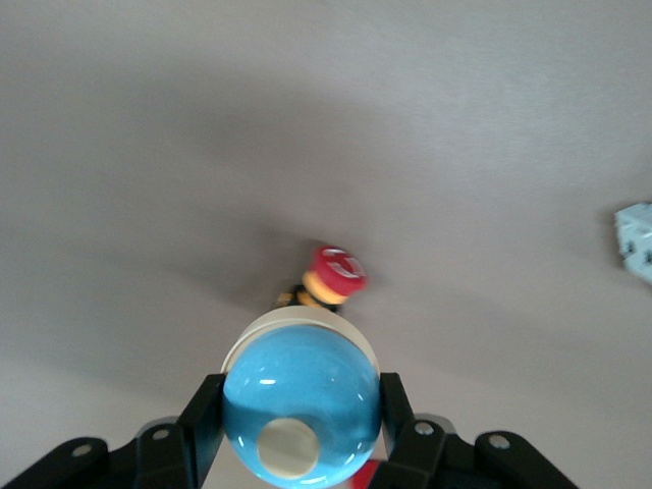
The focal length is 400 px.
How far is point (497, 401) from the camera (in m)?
0.302
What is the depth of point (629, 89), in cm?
22.4
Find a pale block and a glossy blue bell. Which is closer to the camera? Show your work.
Pale block: pixel (637, 239), depth ≈ 23.4 cm
Glossy blue bell: pixel (303, 402), depth ≈ 12.3 cm
Depths: 12.3 < 23.4
Answer: glossy blue bell
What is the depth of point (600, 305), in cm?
27.0
